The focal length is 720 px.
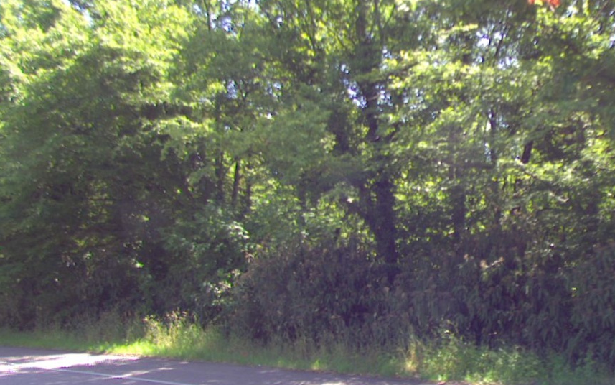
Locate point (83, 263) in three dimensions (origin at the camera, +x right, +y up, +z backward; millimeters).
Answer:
(-10036, -3232, -34027)

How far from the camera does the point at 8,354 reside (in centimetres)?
1992

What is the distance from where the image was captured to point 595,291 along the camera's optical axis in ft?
34.5

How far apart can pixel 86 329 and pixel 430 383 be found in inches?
684

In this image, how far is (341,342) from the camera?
45.7 ft

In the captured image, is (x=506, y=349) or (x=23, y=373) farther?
(x=23, y=373)

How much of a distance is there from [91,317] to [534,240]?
16567mm

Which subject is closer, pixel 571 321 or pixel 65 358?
pixel 571 321

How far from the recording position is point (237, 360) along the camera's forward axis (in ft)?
46.9

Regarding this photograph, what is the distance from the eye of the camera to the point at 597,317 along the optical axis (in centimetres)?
1066

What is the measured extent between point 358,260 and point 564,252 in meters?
5.50

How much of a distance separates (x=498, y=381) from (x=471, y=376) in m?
0.53

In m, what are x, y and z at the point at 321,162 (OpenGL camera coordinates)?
(0.27, 0.51, -13.08)

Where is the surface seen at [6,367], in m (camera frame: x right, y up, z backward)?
(-6.61, -3.81, -16.57)

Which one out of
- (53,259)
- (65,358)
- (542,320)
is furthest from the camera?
(53,259)

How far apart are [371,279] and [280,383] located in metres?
4.67

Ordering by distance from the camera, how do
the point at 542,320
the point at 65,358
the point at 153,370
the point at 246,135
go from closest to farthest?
the point at 542,320 < the point at 246,135 < the point at 153,370 < the point at 65,358

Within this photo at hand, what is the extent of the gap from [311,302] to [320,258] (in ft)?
5.38

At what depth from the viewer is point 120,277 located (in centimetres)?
2574

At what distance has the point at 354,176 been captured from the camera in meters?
14.9

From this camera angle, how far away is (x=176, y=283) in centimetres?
2433

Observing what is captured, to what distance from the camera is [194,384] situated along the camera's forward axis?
11.9 metres

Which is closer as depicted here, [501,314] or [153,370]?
[501,314]
